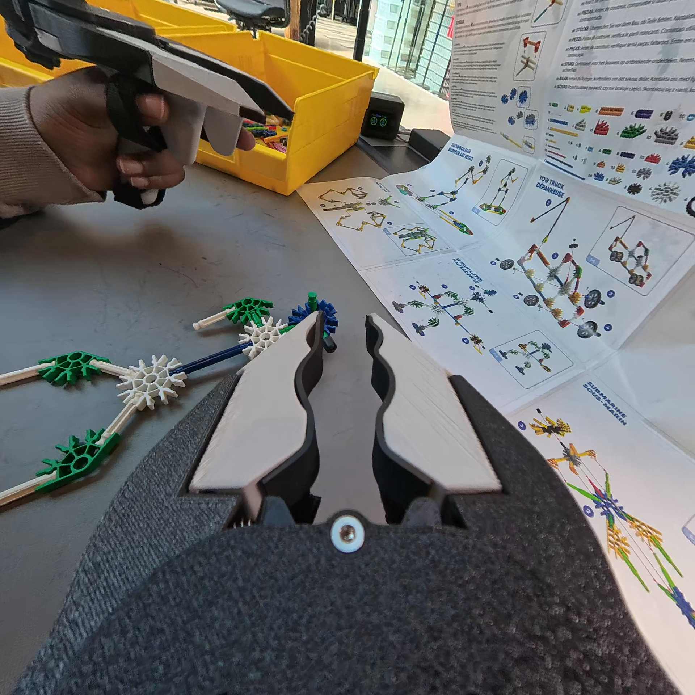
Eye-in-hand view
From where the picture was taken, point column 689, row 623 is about 16 cm away.
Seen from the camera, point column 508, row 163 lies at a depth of 36 cm.
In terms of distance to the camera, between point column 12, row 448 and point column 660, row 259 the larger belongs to point column 660, row 259.
